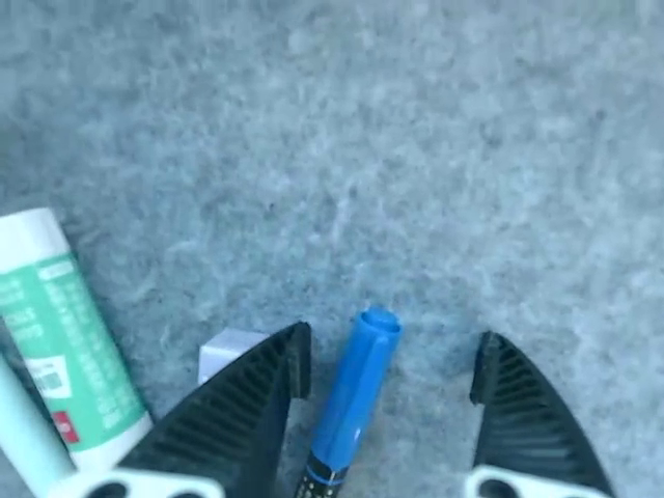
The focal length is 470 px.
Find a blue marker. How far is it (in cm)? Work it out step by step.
Pixel: (353, 406)
Edges: (327, 398), (371, 414)
Size in pixels = √((371 - 327)² + (414 - 398)²) = 47 px
Physical size ≈ 1.2 cm
Depth = focal length · physical size / size in pixels = 470 · 1.2 / 47 = 12.0 cm
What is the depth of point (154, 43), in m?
0.113
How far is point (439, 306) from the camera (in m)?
0.117
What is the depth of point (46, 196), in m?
0.124
